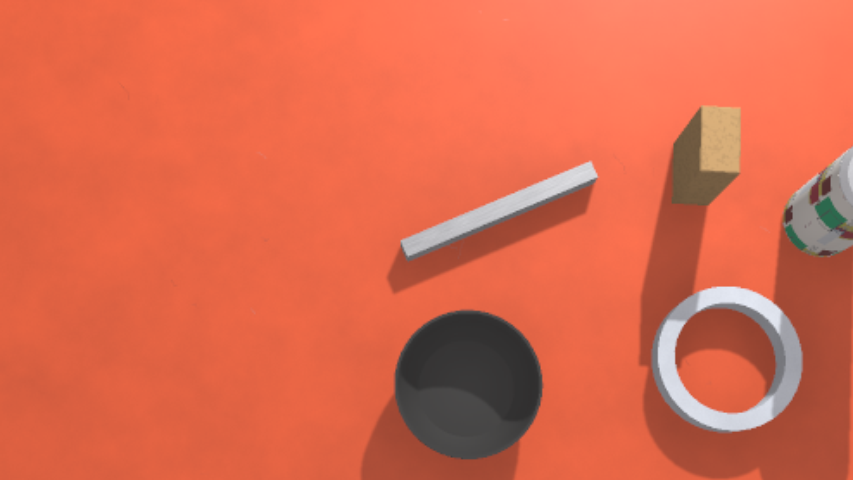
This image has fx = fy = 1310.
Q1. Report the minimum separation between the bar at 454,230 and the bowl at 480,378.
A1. ~5.2 cm

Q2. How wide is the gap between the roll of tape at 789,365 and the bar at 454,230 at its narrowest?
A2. ~10.5 cm

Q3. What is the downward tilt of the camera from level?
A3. ~79 degrees

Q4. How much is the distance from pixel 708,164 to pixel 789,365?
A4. ~15.7 cm

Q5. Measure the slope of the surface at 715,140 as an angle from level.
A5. ~0 degrees

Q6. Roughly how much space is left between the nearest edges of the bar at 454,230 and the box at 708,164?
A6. ~5.6 cm

